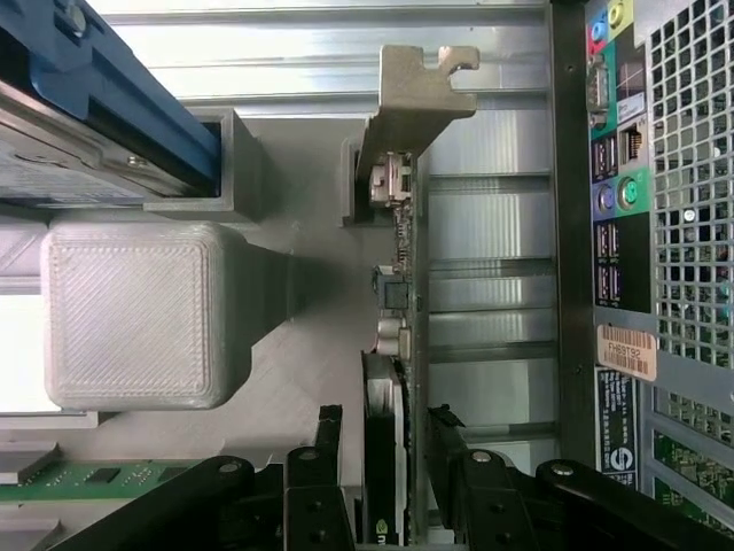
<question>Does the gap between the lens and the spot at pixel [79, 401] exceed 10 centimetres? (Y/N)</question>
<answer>N</answer>
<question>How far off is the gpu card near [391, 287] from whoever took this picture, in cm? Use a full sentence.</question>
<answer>The range from the camera to the gpu card near [391, 287] is 13.8 centimetres.</answer>
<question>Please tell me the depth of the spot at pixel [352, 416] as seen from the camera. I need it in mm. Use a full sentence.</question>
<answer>The spot at pixel [352, 416] is at a depth of 207 millimetres.</answer>
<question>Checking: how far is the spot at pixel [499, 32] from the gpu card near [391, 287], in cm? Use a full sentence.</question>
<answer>The direct distance between the spot at pixel [499, 32] and the gpu card near [391, 287] works out to 15.0 centimetres.</answer>
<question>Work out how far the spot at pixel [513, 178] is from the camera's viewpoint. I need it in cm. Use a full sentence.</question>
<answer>The spot at pixel [513, 178] is at a depth of 21.3 centimetres.</answer>
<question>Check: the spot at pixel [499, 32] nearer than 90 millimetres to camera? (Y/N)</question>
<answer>N</answer>
